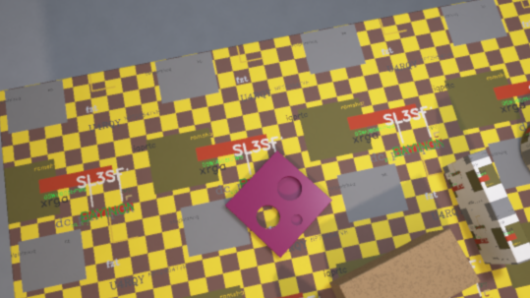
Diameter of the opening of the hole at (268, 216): 0.027 metres
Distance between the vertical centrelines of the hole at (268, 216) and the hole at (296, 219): 0.033 metres
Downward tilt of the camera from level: 76 degrees
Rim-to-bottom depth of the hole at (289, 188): 0.007 metres
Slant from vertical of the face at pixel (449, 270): 90 degrees
